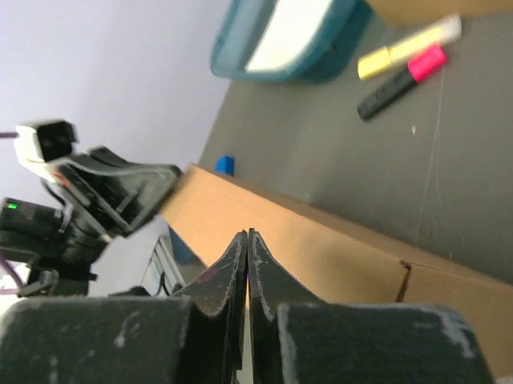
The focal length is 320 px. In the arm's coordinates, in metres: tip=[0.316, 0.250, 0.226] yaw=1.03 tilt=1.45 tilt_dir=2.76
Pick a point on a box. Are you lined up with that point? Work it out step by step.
Box: at (348, 263)
Going straight down, the gripper lands at: (298, 251)
Gap right in the picture ≈ 0.029 m
Gap up in the picture ≈ -0.013 m
Picture right, in the arm's axes = (cos(yaw), sin(yaw)) = (cos(1.03), sin(1.03)) = (0.515, 0.857)
Picture up, in the arm's axes = (-sin(yaw), cos(yaw)) = (-0.857, 0.515)
Move = gap right · picture right + gap up · picture up = 0.029 · (0.515, 0.857) + (-0.013) · (-0.857, 0.515) = (0.026, 0.018) m
Goal = tip + move = (0.316, 0.250) + (0.026, 0.018) = (0.342, 0.268) m
Length of the move = √(0.026² + 0.018²) = 0.032 m
Lined up (within 0.02 m)? 0.032 ≥ 0.02, so no
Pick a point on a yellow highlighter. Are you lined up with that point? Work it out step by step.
Yellow highlighter: at (442, 32)
Going straight down, the gripper lands at: (298, 251)
Gap right in the picture ≈ 0.075 m
Gap up in the picture ≈ 0.247 m
Picture right, in the arm's axes = (cos(yaw), sin(yaw)) = (cos(1.03), sin(1.03)) = (0.515, 0.857)
Picture up, in the arm's axes = (-sin(yaw), cos(yaw)) = (-0.857, 0.515)
Move = gap right · picture right + gap up · picture up = 0.075 · (0.515, 0.857) + 0.247 · (-0.857, 0.515) = (-0.173, 0.191) m
Goal = tip + move = (0.316, 0.250) + (-0.173, 0.191) = (0.143, 0.441) m
Length of the move = √((-0.173)² + 0.191²) = 0.258 m
Lined up (within 0.02 m)? 0.258 ≥ 0.02, so no
